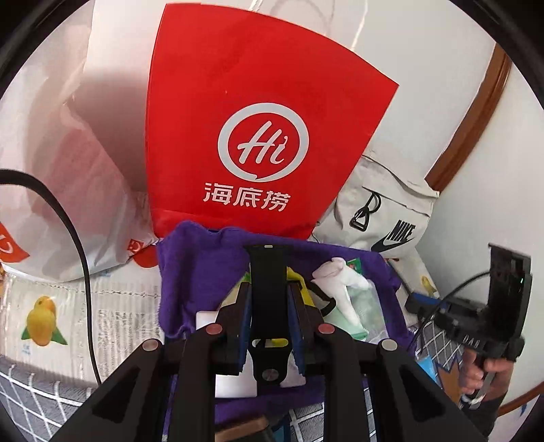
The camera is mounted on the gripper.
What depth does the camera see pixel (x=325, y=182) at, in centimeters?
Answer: 22.9
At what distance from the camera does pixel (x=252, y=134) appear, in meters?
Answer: 0.170
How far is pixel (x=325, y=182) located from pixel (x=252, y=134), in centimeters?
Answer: 10.3
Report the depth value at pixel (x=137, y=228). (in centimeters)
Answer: 23.5
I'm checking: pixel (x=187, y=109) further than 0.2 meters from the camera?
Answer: No
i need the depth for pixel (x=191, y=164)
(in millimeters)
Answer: 184
